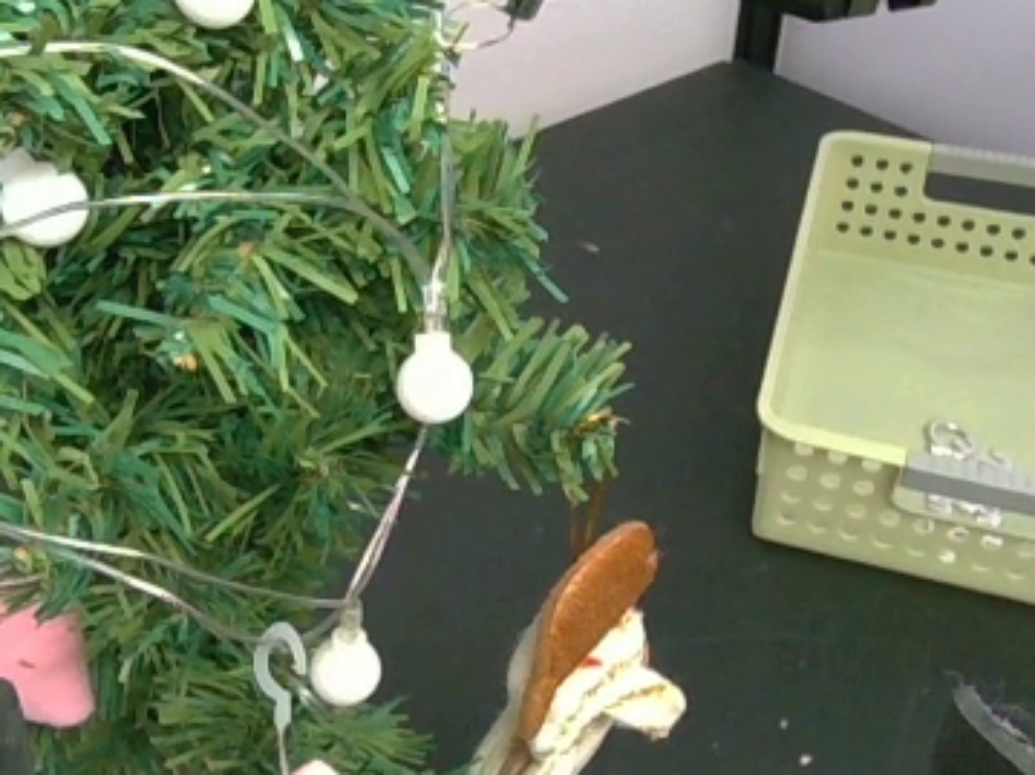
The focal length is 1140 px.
Return the name of the smaller real object: the pale yellow perforated basket @ (1007, 413) or the white bead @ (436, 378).
Options: the white bead | the pale yellow perforated basket
the white bead
Does sliding the pale yellow perforated basket @ (1007, 413) across to the white bead bring it closer to the camera or take it farther from the camera?
Options: farther | closer
closer
To bring the pale yellow perforated basket @ (1007, 413) to the white bead, is the motion to the right or to the left in the image?
Options: right | left
left
